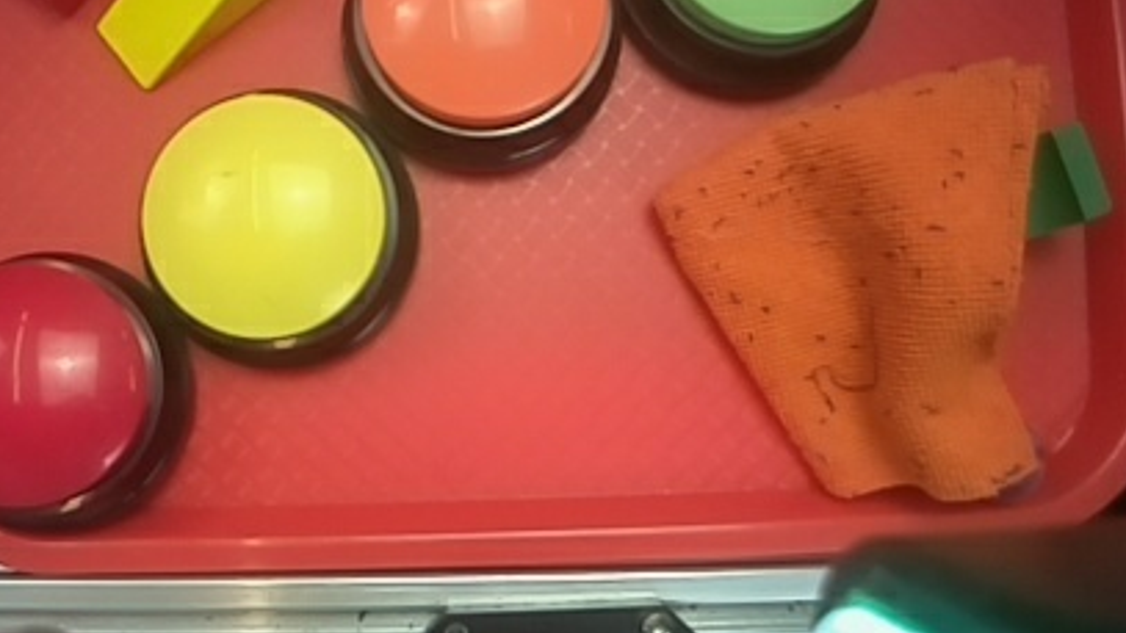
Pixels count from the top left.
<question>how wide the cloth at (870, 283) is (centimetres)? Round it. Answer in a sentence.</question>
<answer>To fit around the cloth at (870, 283), the fingers should spread 9cm.</answer>
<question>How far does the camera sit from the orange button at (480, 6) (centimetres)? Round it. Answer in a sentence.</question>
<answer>Measured from the camera, the orange button at (480, 6) is 26cm away.</answer>
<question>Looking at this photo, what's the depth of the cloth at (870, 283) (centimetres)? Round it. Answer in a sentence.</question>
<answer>Relative to the camera, the cloth at (870, 283) sits at a depth of 26cm.</answer>
